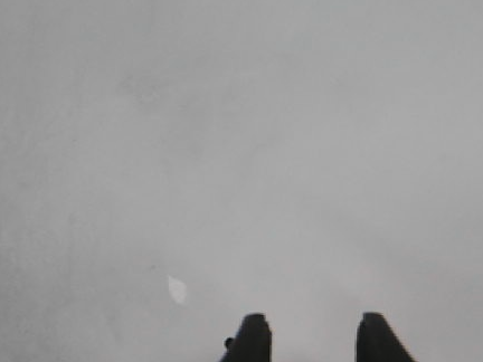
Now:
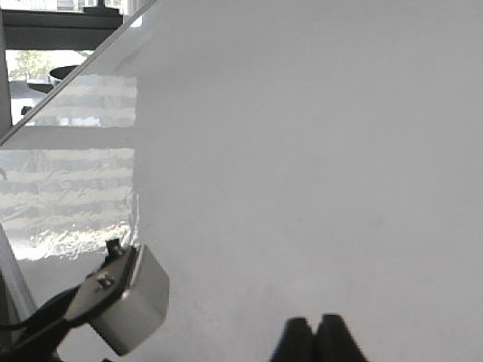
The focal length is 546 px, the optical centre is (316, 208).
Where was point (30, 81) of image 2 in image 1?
out of view
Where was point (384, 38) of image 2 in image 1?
out of view
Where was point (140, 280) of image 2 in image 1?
moved
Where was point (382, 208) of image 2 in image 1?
out of view
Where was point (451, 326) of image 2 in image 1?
[287, 34]
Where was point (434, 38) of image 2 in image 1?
out of view
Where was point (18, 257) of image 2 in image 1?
out of view
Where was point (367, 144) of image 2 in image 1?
out of view
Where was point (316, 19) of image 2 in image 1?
out of view
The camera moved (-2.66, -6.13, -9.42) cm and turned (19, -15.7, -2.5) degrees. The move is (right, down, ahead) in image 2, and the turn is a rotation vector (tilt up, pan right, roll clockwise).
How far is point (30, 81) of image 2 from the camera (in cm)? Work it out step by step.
Same point in image 1: out of view, so can't triangulate
Depth by eye ≈ 110.2 cm
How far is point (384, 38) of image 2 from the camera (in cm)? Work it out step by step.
Same point in image 1: out of view, so can't triangulate
Depth by eye ≈ 49.3 cm
